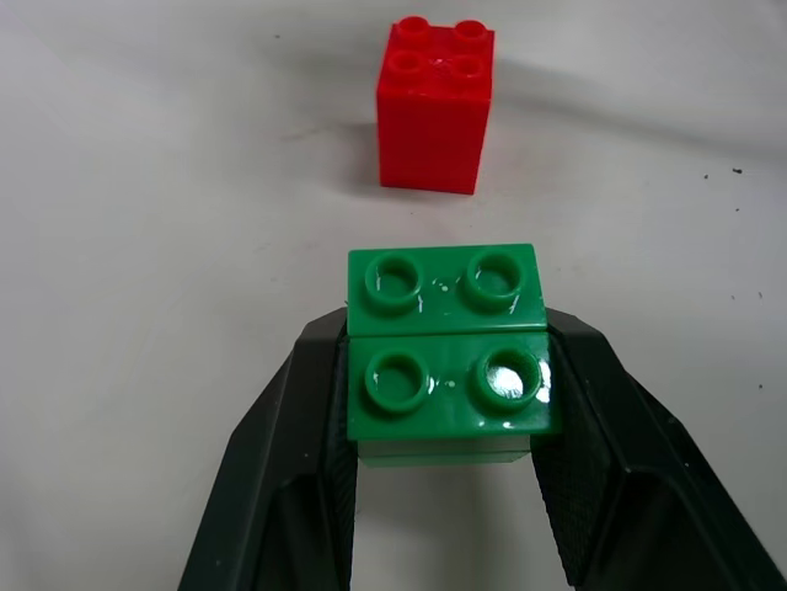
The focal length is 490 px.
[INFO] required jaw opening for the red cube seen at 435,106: 2.8cm.
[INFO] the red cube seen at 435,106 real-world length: 4.4cm.
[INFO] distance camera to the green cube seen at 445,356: 7.6cm.
